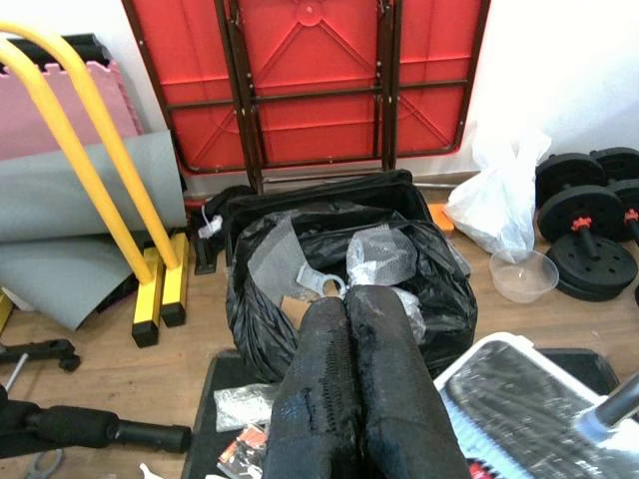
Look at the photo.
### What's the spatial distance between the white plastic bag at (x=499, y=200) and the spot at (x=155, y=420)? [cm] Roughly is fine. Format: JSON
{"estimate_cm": 105}

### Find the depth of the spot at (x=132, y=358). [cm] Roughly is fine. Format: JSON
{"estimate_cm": 103}

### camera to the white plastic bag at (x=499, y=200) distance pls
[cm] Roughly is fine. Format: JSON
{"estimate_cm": 115}

